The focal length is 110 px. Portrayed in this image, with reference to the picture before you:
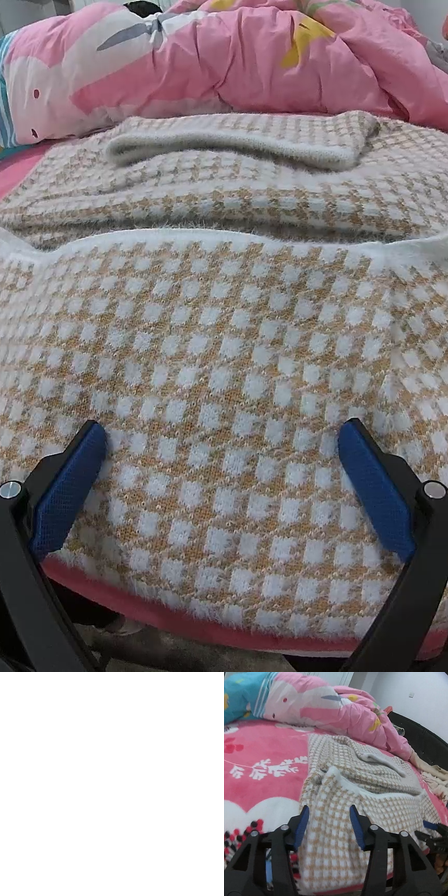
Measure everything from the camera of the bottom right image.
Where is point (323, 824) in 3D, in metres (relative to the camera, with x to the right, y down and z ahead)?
(-0.015, 0.052, 0.127)

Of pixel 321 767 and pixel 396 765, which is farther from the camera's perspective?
pixel 396 765

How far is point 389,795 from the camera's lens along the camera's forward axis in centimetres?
20.7

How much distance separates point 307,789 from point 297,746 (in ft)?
0.583

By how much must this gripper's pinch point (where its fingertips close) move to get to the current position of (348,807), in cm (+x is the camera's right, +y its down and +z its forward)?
(2.8, 0.4, 3.3)

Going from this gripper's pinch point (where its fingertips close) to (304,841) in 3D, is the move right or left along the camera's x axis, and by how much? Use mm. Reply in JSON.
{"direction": "left", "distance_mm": 27}

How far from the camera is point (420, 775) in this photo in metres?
0.556

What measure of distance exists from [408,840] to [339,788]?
0.138 meters

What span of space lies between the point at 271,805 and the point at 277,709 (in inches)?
17.74

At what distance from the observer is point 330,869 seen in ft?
0.315

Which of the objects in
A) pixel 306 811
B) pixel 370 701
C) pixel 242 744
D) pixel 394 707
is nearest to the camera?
pixel 306 811

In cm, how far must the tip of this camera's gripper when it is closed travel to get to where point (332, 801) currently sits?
2.9

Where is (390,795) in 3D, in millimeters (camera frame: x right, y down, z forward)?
(118, 26, 206)

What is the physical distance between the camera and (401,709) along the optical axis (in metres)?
1.094

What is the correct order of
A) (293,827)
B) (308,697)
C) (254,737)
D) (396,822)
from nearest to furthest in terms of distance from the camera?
(293,827)
(396,822)
(254,737)
(308,697)

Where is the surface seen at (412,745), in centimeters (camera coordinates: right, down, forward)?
(89.0, -43.2, 91.9)

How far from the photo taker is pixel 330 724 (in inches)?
17.31

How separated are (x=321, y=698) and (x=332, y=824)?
46.9cm

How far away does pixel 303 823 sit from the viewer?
0.304 feet

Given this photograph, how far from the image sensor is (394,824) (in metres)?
0.165

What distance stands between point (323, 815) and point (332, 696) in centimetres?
47.8

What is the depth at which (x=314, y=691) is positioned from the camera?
31.6cm

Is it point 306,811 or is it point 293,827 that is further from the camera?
point 306,811

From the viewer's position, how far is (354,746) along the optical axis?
12.09 inches

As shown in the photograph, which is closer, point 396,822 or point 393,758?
point 396,822

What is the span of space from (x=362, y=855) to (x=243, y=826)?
0.548 feet

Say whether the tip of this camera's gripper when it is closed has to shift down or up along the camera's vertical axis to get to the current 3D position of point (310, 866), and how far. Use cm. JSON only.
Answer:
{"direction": "down", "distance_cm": 5.9}
